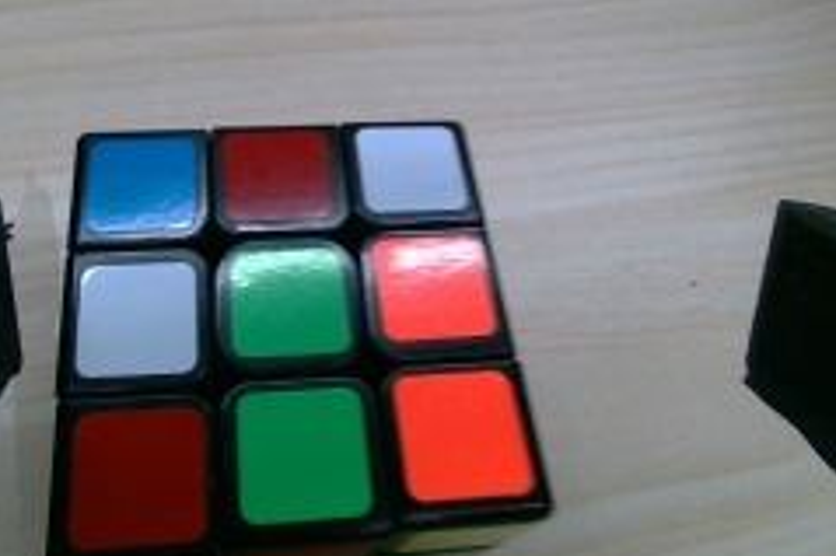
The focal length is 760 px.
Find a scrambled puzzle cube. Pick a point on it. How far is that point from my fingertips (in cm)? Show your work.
Where the fingertips would meet: pixel (387, 232), depth ≈ 11.2 cm
Scrambled puzzle cube: pixel (299, 354), depth ≈ 9.0 cm
Ahead = object depth − fingertip depth = 9.0 − 11.2 = -2.2 cm
Right of the fingertips ≈ -1.3 cm
Down from the fingertips ≈ 1.3 cm
Total distance = √(ahead² + right² + down²) = √((-2.2)² + (-1.3)² + 1.3²) = 2.9 cm
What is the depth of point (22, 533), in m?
0.129
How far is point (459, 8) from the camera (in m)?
0.204
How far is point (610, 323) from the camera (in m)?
0.158
